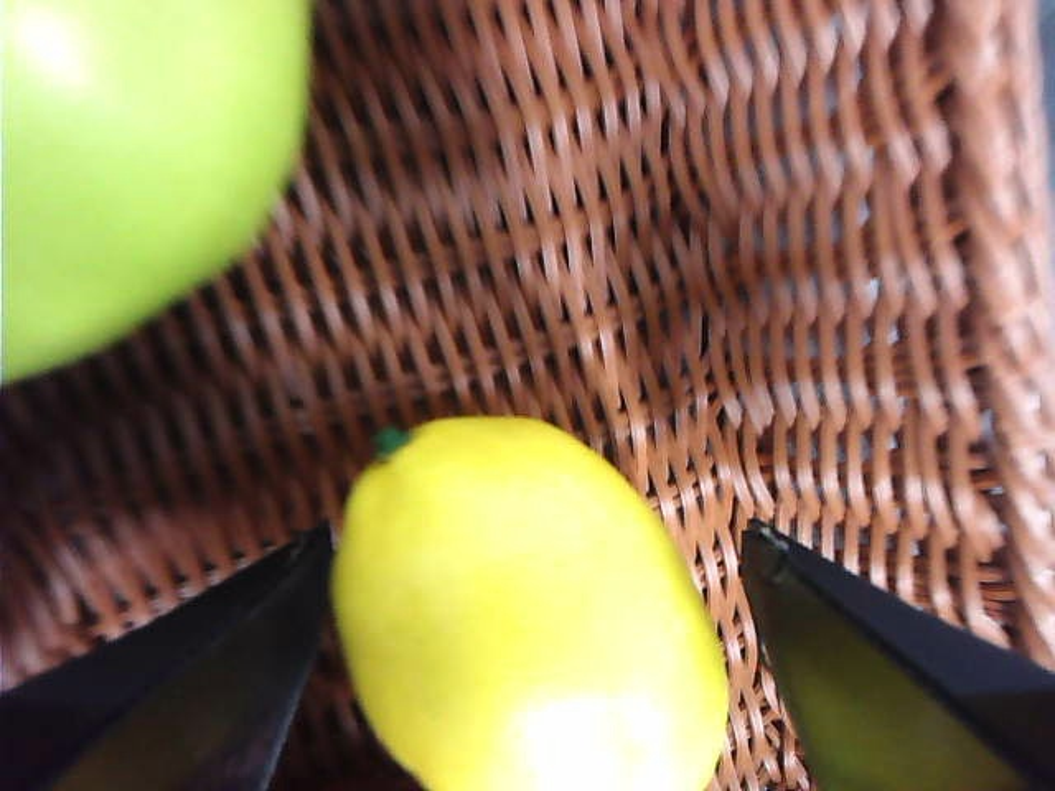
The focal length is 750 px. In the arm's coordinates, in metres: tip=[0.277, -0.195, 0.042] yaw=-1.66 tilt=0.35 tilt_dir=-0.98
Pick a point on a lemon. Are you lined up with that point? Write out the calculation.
Lemon: pixel (528, 628)
Where the gripper would land: (539, 547)
Gap right in the picture ~ -0.009 m
Gap up in the picture ~ -0.002 m
Picture right, in the arm's axes = (cos(yaw), sin(yaw)) = (cos(-1.66), sin(-1.66)) = (-0.089, -0.996)
Picture up, in the arm's axes = (-sin(yaw), cos(yaw)) = (0.996, -0.089)
Move = gap right * picture right + gap up * picture up = -0.009 * (-0.089, -0.996) + (-0.002) * (0.996, -0.089) = (-0.001, 0.009) m
Goal = tip + move = (0.277, -0.195) + (-0.001, 0.009) = (0.276, -0.186) m
Length of the move = sqrt((-0.001)**2 + 0.009**2) = 0.009 m
Lined up (within 0.02 m)? 0.009 < 0.02, so yes
